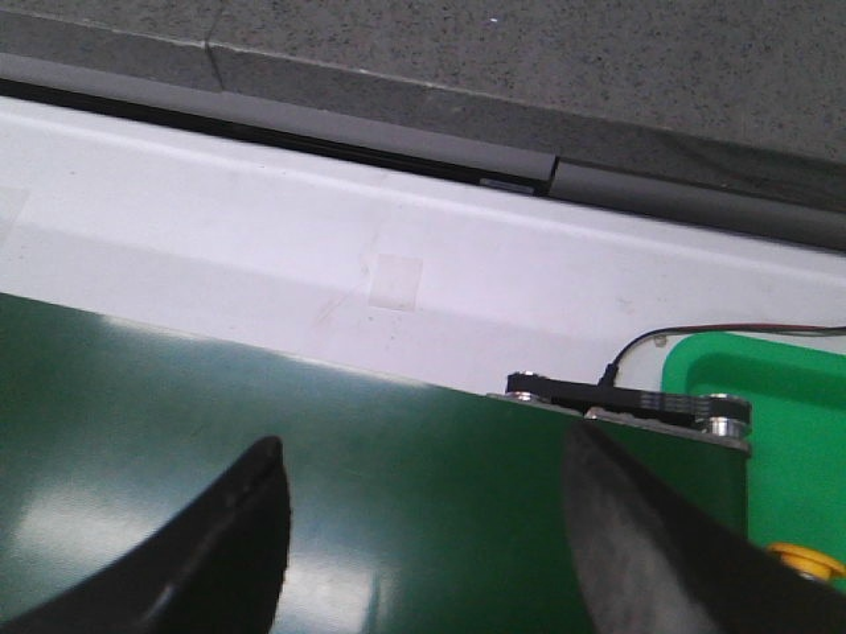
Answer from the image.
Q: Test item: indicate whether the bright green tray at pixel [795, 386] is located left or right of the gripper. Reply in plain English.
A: Aligning the TCP with the bright green tray at pixel [795, 386] requires a shift to the right.
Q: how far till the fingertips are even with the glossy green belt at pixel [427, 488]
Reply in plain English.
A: The remaining forward travel before the fingers are even with the glossy green belt at pixel [427, 488] is 6.1 inches.
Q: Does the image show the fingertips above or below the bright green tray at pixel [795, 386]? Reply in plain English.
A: In the image, the fingertips are below the bright green tray at pixel [795, 386].
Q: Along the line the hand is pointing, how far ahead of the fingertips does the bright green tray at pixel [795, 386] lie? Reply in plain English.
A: The remaining forward travel before the fingers are even with the bright green tray at pixel [795, 386] is 9.6 inches.
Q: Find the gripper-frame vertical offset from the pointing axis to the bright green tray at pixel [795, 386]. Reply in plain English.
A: The up/down offset of the bright green tray at pixel [795, 386] from the tool axis, in the gripper frame, is 4.3 inches down.
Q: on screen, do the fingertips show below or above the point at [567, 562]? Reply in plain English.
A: In the 2D image, the fingertips are above the point at [567, 562].
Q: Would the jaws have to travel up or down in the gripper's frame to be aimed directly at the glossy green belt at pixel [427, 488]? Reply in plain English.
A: To aim directly at the glossy green belt at pixel [427, 488], the end effector must shift, in its own frame, down.
